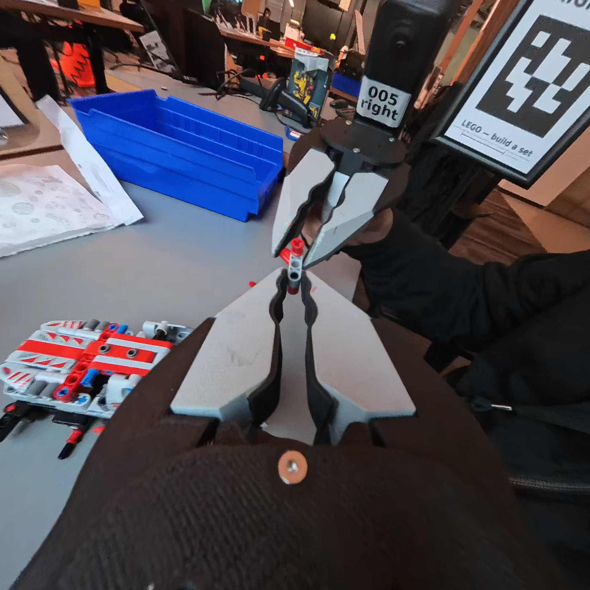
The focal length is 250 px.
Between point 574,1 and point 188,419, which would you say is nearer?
point 188,419

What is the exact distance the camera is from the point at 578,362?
9.01 inches

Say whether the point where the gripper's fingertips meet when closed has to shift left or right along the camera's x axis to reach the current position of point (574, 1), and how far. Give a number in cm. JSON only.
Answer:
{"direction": "right", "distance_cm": 49.3}

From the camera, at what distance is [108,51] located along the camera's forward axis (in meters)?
2.845

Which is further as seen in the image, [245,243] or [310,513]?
[245,243]

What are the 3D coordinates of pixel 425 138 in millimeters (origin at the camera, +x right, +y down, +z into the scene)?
(520, -624, 985)

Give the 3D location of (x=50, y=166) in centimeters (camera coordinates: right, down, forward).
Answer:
(-36.0, -18.9, 36.4)

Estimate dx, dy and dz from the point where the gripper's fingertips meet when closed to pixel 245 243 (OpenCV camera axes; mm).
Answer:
(-83, -71, 259)

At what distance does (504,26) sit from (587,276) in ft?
1.820

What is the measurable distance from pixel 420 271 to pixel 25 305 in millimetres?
453

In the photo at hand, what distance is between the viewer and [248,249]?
0.400m

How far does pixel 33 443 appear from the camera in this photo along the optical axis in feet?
0.591

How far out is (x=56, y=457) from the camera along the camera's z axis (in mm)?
178

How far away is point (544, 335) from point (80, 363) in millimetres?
417

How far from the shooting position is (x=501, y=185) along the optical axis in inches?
179.85

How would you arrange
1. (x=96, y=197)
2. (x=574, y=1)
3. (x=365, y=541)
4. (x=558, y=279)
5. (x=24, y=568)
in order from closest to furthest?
(x=365, y=541) < (x=24, y=568) < (x=558, y=279) < (x=96, y=197) < (x=574, y=1)

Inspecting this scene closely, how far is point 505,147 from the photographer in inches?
21.52

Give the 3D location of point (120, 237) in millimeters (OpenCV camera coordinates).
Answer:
(-241, -79, 342)

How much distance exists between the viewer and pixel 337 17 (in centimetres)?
463.6

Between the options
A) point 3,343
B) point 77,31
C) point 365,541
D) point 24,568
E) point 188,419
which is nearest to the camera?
point 365,541

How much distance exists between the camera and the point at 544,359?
252 millimetres

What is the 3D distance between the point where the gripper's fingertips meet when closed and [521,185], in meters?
0.692

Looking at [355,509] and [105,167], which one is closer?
[355,509]

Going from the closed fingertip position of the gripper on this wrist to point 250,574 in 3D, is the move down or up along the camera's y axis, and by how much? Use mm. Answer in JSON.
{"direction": "down", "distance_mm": 58}

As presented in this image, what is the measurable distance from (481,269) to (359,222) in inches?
12.54

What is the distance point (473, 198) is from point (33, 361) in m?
1.316

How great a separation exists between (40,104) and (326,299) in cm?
53.8
